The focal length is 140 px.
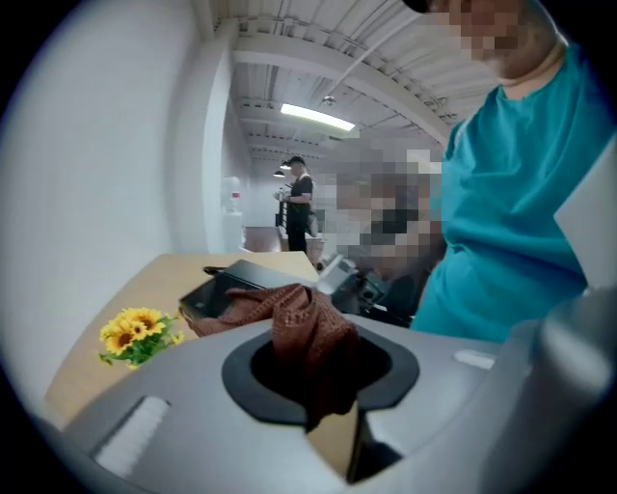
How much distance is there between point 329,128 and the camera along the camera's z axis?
292.6 centimetres

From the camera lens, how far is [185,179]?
84.4 centimetres

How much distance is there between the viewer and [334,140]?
10.778 ft

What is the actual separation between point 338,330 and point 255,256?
89.5 centimetres

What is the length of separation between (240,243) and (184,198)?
0.98 m

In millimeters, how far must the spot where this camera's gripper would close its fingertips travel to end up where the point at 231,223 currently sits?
1879

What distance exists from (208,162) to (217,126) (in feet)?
1.32

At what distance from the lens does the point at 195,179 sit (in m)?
0.87

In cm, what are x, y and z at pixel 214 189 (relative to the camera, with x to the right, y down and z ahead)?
(-91.4, -50.6, 119.1)

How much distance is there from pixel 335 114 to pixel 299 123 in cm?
86.3

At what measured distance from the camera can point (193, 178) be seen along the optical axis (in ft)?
2.83

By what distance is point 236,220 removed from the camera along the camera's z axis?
1.70 metres

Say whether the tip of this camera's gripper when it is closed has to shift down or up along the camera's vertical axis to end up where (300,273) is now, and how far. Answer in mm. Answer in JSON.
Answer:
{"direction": "down", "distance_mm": 106}

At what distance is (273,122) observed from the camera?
2671 mm

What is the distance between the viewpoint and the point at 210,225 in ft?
3.72

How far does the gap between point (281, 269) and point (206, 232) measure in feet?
2.60

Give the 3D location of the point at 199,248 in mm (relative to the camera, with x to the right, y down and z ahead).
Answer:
(-932, 48, 1041)

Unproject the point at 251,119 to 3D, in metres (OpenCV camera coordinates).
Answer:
(-1.316, -2.731, 2.503)

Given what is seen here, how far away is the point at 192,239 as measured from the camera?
1001 mm

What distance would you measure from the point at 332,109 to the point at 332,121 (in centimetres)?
83.6

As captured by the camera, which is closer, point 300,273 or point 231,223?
point 300,273
